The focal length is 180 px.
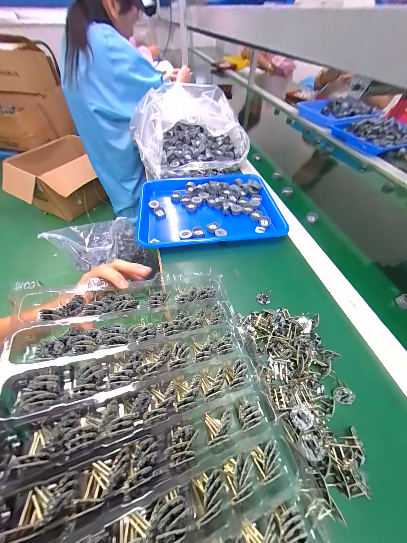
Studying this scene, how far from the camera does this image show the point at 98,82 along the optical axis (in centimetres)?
65.1

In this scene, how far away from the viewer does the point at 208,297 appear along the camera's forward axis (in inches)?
12.03

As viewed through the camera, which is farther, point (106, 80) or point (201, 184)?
point (106, 80)

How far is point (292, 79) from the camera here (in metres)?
1.43

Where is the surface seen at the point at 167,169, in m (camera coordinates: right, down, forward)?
(-0.104, -0.293, 0.525)

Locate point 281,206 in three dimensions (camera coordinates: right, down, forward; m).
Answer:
(0.203, -0.169, 0.475)

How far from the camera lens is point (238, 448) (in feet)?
0.62

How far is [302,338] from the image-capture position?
274 mm

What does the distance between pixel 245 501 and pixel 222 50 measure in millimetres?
2730

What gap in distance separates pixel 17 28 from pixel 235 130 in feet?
6.96

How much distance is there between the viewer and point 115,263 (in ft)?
0.92

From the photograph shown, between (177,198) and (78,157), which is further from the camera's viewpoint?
(78,157)

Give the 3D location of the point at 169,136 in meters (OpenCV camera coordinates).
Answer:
(-0.114, -0.447, 0.608)

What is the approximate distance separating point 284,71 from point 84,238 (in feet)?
6.15

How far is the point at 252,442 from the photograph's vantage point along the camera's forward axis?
0.20 metres

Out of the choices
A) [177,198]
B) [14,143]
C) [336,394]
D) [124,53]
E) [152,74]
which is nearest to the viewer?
[336,394]

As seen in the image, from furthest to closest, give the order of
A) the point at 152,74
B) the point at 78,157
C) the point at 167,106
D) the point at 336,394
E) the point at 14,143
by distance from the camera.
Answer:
the point at 14,143 > the point at 78,157 > the point at 152,74 > the point at 167,106 > the point at 336,394

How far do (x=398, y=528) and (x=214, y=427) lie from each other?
23.1cm

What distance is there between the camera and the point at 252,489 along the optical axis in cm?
17.8

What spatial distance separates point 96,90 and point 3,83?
1504 mm

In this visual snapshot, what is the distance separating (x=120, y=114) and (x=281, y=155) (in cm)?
135.8

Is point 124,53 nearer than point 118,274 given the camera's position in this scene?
No

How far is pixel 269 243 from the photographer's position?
412 millimetres
